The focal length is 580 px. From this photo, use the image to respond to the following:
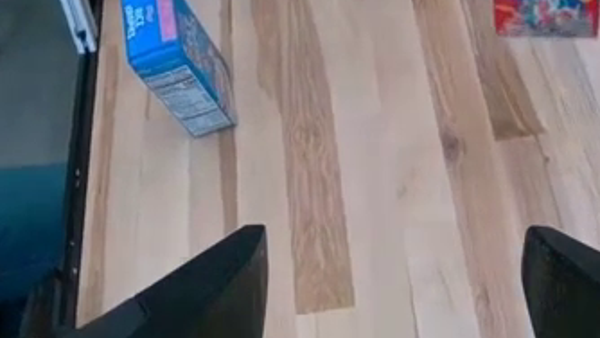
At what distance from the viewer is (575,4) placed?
0.390m

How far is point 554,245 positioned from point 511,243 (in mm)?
367

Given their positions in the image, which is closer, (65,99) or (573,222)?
(573,222)

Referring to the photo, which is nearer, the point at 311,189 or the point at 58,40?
the point at 311,189

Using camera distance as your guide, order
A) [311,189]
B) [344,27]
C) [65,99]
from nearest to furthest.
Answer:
[311,189] → [344,27] → [65,99]

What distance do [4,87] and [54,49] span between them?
7.29 inches

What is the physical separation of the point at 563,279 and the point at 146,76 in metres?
0.407

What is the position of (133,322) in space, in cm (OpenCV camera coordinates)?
(-1.9, 1.8, 6.9)

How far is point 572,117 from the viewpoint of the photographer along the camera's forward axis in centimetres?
46.3

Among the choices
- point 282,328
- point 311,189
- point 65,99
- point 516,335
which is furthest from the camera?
point 65,99

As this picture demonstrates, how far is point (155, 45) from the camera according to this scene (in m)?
0.436

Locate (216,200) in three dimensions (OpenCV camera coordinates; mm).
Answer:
(-71, 27, 514)

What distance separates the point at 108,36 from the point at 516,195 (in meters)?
0.441

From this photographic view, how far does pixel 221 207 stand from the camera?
0.509 m

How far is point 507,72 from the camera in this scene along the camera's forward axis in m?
0.494

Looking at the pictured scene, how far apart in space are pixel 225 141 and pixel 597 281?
0.473 meters

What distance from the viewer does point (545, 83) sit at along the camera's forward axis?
480mm

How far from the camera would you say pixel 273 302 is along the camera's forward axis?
464mm

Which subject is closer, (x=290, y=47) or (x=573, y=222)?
(x=573, y=222)

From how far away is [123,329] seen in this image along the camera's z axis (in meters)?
0.068

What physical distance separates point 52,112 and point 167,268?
1377mm

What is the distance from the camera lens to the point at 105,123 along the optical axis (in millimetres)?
577

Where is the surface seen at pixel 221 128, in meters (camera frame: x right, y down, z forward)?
(-0.070, -0.037, 0.536)
